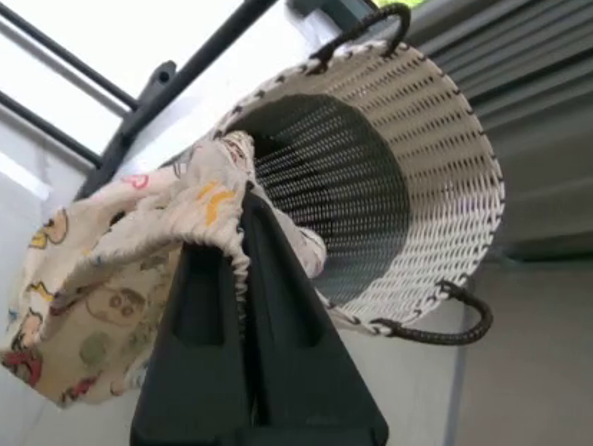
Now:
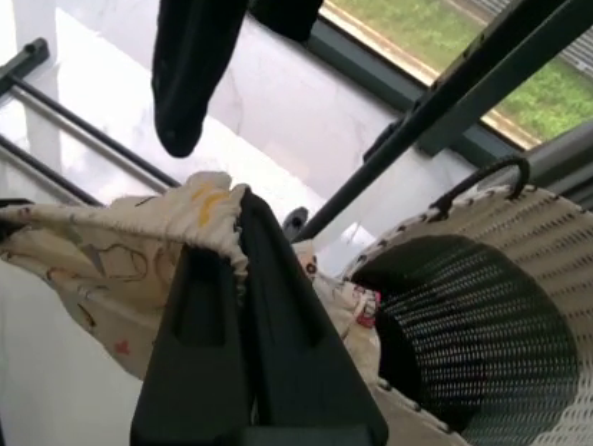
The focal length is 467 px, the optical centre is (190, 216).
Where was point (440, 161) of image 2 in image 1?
[311, 23]
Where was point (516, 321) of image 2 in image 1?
[364, 182]
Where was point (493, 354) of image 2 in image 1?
[340, 213]
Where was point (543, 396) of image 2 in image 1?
[377, 248]
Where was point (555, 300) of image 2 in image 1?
[400, 162]
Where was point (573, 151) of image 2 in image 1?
[432, 20]
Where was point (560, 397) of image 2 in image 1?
[391, 249]
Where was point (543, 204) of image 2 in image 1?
[411, 65]
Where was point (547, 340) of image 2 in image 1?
[387, 199]
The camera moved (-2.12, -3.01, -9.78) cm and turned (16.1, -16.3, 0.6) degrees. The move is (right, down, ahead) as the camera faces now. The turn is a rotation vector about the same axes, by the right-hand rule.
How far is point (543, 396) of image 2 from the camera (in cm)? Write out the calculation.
Match in image 1: (377, 248)
Lens distortion: too large to triangulate
Estimated depth ≈ 86.3 cm
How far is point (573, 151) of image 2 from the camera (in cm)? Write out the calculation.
Match in image 1: (432, 20)
Lens distortion: too large to triangulate
Estimated depth ≈ 119.1 cm
